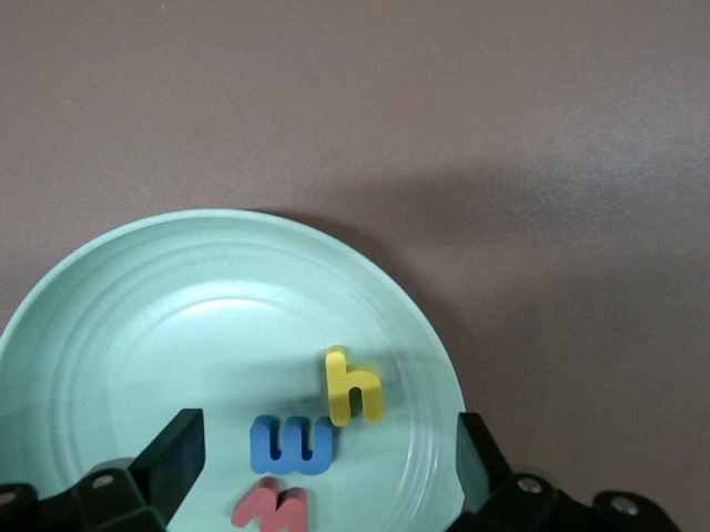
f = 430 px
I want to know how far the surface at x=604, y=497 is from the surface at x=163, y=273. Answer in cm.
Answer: 17.4 centimeters
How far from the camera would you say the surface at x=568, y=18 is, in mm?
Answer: 179 millimeters
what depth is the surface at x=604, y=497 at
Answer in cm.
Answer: 9.9 centimeters
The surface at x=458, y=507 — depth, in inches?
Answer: 6.8 inches
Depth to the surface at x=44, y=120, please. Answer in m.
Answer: 0.188 meters
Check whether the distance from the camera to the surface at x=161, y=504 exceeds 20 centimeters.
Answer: No
